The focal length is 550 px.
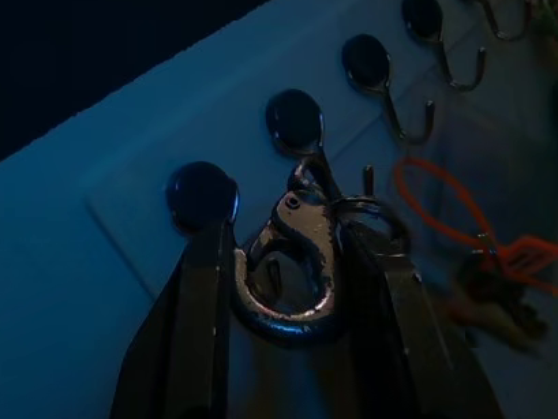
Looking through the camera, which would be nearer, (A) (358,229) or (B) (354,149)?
(A) (358,229)

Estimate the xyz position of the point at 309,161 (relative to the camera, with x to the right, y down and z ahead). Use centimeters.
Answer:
(0.8, -1.3, 14.4)

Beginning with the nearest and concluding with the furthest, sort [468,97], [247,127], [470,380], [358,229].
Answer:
1. [470,380]
2. [358,229]
3. [247,127]
4. [468,97]

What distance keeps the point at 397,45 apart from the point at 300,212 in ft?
0.302

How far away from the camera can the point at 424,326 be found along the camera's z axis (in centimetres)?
8.0

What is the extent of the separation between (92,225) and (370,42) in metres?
0.104

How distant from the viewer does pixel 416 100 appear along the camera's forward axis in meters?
0.184

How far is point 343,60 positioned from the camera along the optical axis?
167mm

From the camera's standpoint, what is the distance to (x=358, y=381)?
0.297 feet

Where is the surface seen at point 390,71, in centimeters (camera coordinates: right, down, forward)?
(3.6, -4.4, 17.4)

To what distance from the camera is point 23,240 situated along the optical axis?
0.365 ft

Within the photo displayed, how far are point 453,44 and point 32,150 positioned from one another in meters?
0.152

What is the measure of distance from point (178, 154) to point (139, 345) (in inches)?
2.46

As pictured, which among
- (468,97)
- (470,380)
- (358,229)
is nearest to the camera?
(470,380)

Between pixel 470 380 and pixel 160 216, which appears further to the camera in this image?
pixel 160 216

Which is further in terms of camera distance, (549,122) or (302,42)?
(549,122)

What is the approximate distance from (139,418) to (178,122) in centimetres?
8.0

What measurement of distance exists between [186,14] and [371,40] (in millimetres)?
60

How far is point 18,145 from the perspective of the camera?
0.380 ft

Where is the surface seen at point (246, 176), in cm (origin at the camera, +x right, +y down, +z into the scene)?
(-0.9, -0.9, 14.2)

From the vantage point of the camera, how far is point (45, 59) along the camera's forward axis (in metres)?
0.125

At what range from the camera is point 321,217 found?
11.5cm

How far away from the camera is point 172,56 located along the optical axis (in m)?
0.141
